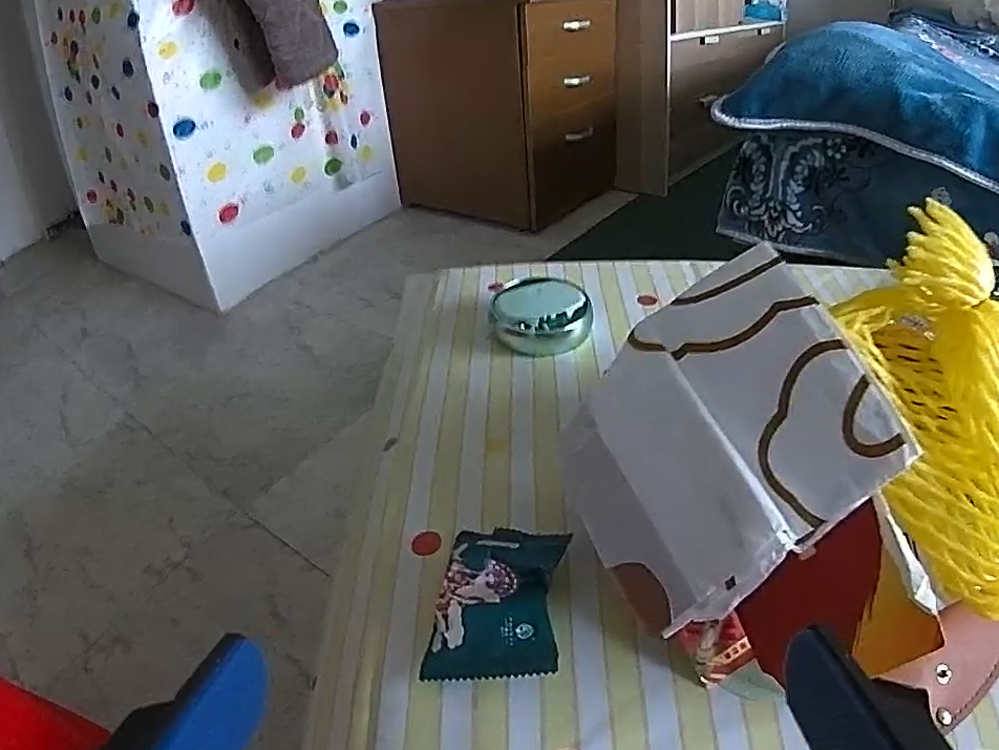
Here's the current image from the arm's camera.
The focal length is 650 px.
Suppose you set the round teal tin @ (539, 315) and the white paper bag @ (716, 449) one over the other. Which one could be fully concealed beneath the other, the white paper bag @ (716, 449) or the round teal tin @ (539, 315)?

the round teal tin

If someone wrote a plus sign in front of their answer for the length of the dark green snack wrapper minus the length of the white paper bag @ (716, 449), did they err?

yes

